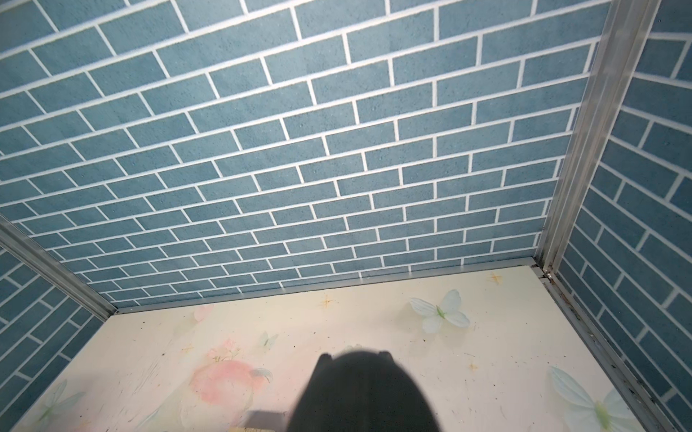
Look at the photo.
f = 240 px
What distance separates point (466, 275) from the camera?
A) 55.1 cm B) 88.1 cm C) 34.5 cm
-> A
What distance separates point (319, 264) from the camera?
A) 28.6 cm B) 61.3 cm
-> B
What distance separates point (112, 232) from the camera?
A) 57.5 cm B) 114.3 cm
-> A
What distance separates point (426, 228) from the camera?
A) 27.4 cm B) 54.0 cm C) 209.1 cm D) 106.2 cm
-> B
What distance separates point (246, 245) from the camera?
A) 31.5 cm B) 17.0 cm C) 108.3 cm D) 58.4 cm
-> D
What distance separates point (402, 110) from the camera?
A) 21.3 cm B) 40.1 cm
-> B
